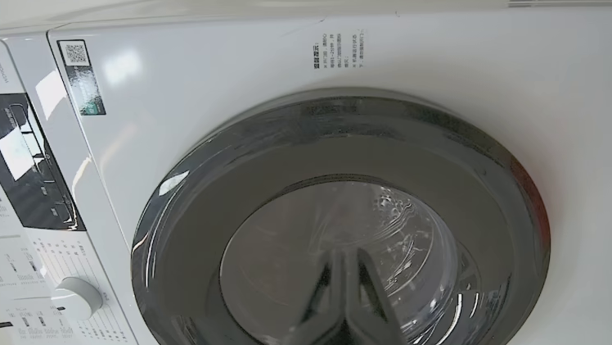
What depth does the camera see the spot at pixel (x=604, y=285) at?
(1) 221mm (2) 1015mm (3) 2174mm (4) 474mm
4
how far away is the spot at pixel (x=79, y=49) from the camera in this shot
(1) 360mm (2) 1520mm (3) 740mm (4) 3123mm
1
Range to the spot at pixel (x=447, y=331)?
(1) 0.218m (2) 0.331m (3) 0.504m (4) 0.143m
3
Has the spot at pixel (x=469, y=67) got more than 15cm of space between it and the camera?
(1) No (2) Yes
2
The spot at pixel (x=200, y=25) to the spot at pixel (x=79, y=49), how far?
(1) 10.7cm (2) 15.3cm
1
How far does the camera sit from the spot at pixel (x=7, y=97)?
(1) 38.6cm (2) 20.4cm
1
